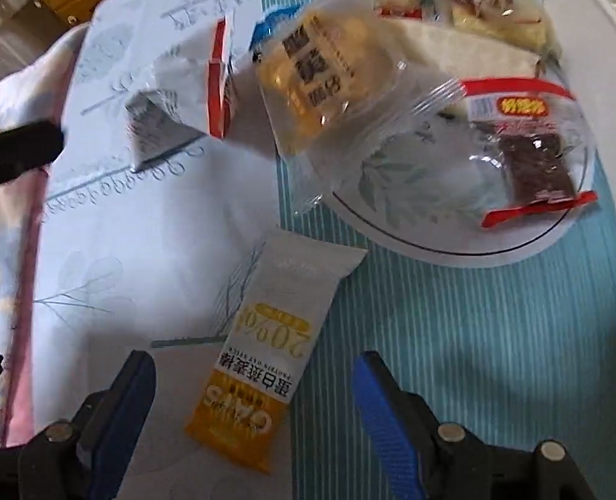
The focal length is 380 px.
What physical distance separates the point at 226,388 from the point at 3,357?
0.417m

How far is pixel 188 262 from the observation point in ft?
0.708

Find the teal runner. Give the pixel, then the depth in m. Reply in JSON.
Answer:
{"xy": [468, 358], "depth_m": 0.171}

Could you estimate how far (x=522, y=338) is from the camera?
0.168 metres

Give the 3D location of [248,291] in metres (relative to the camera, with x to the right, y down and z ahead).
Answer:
(-0.030, 0.021, 0.187)

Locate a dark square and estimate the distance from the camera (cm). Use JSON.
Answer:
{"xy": [529, 156], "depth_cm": 17.0}

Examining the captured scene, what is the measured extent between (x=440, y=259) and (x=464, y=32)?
138 mm

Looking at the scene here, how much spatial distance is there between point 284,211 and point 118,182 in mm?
131

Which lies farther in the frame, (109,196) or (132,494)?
(109,196)

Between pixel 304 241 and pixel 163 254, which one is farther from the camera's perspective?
pixel 163 254

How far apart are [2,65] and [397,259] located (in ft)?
5.145

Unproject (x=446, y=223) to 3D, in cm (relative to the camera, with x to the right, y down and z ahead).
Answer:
(7.5, -1.5, 19.3)

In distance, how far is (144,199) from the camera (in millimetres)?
236

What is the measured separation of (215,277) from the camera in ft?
0.688

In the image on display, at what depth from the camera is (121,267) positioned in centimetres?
22.5

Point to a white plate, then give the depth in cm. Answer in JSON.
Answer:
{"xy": [468, 254], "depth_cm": 18.6}

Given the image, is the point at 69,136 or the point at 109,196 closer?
the point at 109,196

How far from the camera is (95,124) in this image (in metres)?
0.273

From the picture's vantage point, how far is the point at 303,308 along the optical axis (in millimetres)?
175

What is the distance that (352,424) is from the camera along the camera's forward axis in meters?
0.174
